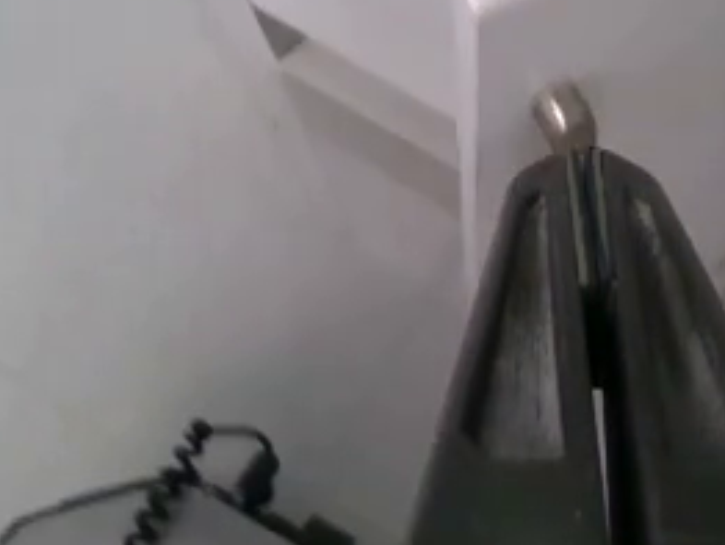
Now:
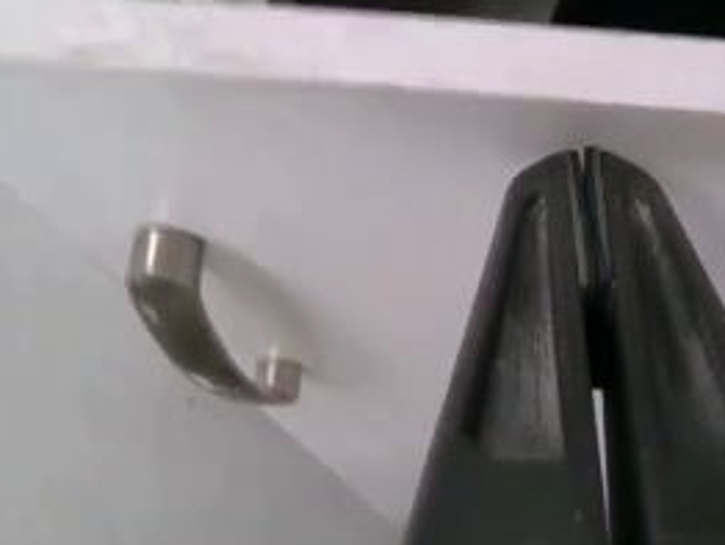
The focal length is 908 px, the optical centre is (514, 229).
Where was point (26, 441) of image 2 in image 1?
[134, 142]
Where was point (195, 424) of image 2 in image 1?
[281, 147]
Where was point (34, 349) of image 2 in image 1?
[146, 65]
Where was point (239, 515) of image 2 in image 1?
[313, 228]
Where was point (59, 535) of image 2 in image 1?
[158, 223]
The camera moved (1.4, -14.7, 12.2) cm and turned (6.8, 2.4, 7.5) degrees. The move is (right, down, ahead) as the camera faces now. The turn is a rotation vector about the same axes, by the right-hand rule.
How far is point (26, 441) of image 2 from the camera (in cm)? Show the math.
Same point in image 1: (134, 142)
Lens distortion: small
Without the rotation = (134, 142) rotated by (-6.8, -2.4, -7.5) degrees = (88, 303)
Parallax in y = 303 − 441 = -138 px
Pixels from centre = 303 − 229 = 74 px
Depth = (focal length × move down − pixels from centre × move ahead) / parallax = (908 × (-14.7) − 74 × 12.2) / (-138) = (-13347.6 − 902.8) / (-138) = -14250.4 / (-138) = 103.3 cm
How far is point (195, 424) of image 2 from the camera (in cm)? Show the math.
Same point in image 1: (281, 147)
Lens distortion: small
Without the rotation = (281, 147) rotated by (-6.8, -2.4, -7.5) degrees = (239, 288)
Parallax in y = 288 − 424 = -136 px
Pixels from centre = 288 − 229 = 59 px
Depth = (focal length × move down − pixels from centre × move ahead) / parallax = (908 × (-14.7) − 59 × 12.2) / (-136) = (-13347.6 − 719.8) / (-136) = -14067.4 / (-136) = 103.4 cm
